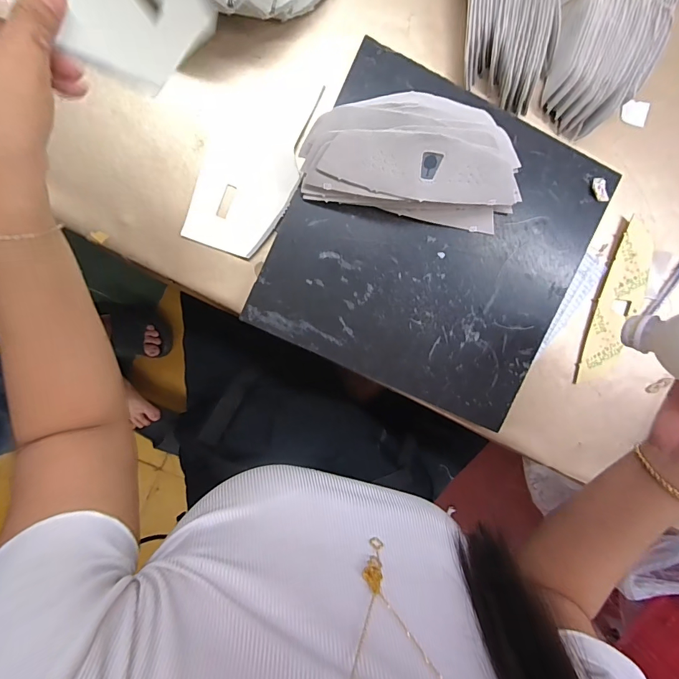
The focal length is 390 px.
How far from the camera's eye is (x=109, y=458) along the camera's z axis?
30.3 centimetres

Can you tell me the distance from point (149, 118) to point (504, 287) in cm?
39.9

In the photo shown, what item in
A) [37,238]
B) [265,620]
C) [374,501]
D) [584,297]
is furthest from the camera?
[584,297]

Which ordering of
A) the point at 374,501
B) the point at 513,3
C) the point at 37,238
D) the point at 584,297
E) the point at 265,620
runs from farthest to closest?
1. the point at 584,297
2. the point at 513,3
3. the point at 374,501
4. the point at 37,238
5. the point at 265,620

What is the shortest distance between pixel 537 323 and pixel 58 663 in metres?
0.444

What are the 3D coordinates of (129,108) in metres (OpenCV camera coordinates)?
(-0.206, -0.227, 0.385)

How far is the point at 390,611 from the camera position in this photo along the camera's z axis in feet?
0.735

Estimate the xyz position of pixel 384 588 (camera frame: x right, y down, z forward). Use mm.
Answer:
(27, 151, 237)

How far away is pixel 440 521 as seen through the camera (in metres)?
0.313

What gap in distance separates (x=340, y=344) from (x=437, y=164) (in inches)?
7.51

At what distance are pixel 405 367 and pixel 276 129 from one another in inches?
10.95

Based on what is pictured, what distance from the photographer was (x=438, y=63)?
1.309ft

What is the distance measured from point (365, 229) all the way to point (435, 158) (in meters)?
0.093

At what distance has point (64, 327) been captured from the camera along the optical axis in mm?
273

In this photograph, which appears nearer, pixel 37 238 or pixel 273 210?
pixel 37 238

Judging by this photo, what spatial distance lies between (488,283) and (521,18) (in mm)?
246

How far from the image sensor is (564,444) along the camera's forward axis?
1.503ft

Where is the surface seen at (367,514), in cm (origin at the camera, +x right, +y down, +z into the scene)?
(2.1, 13.0, 29.2)

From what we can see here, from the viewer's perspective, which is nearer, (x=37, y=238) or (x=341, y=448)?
(x=37, y=238)

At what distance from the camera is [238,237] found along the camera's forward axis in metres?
0.407

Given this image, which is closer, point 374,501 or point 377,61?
point 374,501

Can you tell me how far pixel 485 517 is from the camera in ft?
3.836

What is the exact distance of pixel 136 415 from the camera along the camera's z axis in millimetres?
1054
